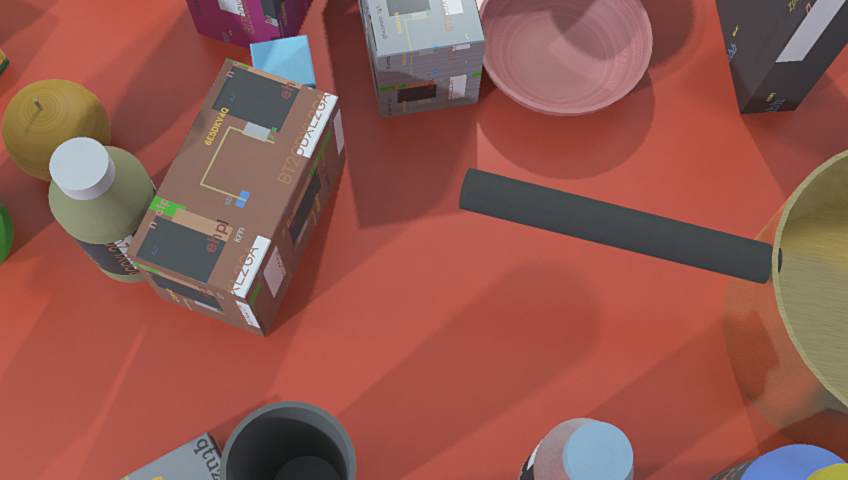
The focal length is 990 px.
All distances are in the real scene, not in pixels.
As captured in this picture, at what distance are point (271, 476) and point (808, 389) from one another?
0.964 ft

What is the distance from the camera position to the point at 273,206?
1.769 ft

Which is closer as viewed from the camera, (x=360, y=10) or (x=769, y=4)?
(x=769, y=4)

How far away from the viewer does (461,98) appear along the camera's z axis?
25.45 inches

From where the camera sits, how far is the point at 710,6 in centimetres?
68.7

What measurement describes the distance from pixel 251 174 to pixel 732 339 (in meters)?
0.297

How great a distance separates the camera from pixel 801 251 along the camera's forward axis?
2.036 ft

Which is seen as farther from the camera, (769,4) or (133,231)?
(769,4)

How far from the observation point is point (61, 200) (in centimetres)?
52.7

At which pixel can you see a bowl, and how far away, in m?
(565, 51), 0.668 m

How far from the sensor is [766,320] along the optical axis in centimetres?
53.0

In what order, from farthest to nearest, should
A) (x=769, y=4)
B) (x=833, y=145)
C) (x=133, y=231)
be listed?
(x=833, y=145)
(x=769, y=4)
(x=133, y=231)

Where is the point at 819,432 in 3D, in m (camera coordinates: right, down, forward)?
(0.217, 0.106, 0.545)

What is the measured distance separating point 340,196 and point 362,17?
126 mm

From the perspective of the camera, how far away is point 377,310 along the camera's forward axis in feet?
1.990

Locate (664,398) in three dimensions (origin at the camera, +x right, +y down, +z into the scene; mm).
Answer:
(143, 94, 591)

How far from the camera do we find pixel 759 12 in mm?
612

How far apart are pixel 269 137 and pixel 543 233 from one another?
0.185 m

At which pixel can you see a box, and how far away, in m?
(242, 197), 0.541 m
